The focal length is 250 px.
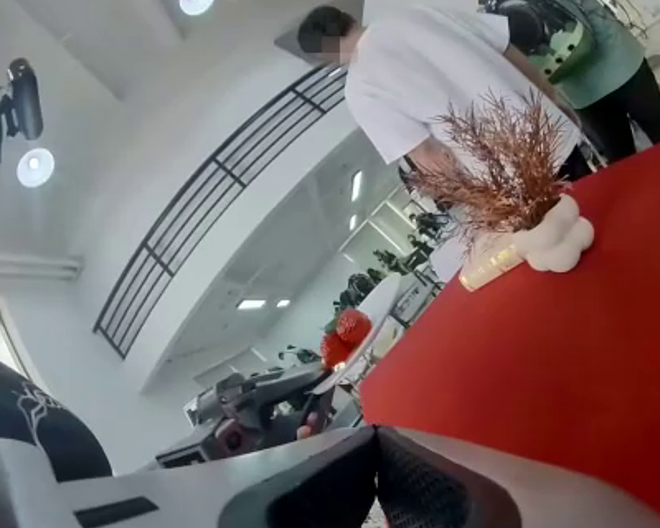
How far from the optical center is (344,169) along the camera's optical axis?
3.846 meters

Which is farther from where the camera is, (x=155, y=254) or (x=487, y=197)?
(x=155, y=254)

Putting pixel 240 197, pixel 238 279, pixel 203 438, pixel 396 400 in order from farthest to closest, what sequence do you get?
pixel 238 279 > pixel 240 197 > pixel 396 400 > pixel 203 438

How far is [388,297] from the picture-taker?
227 millimetres

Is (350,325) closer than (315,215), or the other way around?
(350,325)

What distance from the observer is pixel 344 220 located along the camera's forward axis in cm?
491.6

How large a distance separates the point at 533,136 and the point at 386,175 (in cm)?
514.1

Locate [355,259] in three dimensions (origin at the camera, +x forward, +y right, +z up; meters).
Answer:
(4.903, 0.494, 0.088)

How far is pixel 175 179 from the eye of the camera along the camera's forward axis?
3223 mm

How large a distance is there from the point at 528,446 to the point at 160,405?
4279 millimetres

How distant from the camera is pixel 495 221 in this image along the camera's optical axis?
276mm

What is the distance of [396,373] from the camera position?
18.40 inches

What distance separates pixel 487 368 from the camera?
244mm

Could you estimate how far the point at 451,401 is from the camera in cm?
25.4

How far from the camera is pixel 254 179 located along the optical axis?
310.7 centimetres

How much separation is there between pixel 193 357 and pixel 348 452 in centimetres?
523.2

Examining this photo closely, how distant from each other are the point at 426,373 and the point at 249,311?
4.836 metres

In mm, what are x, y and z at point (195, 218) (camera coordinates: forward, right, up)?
(3216, -1756, 621)

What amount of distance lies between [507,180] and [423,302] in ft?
7.027

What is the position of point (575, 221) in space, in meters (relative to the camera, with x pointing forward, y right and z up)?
(0.225, 0.299, 0.068)

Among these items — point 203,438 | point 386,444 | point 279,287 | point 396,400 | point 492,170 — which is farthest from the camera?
point 279,287

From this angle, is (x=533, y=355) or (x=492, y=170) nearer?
(x=533, y=355)

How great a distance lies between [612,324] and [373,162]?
15.533 ft
